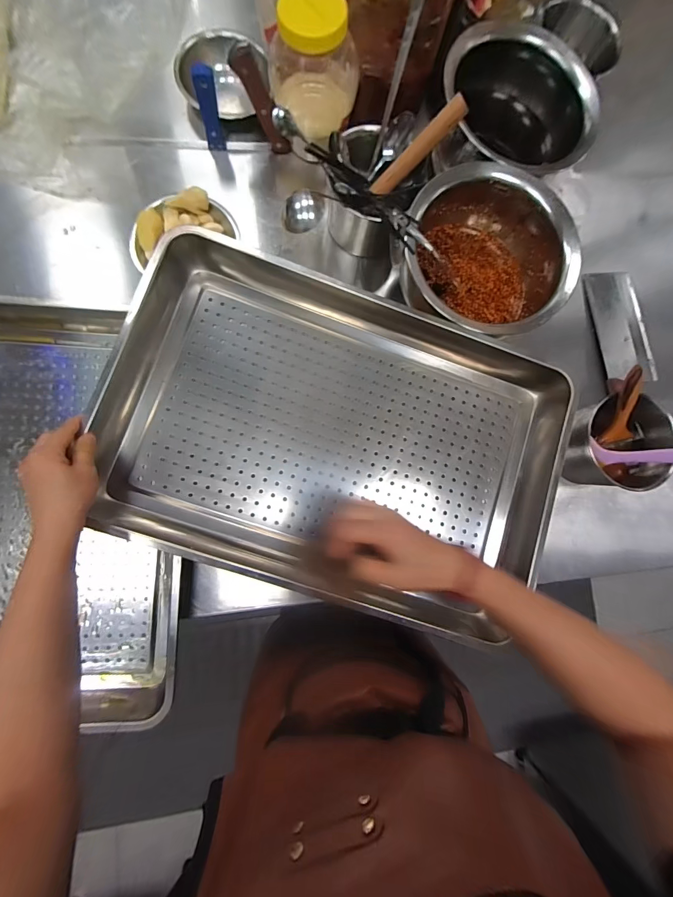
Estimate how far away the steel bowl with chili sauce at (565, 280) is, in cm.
53.8
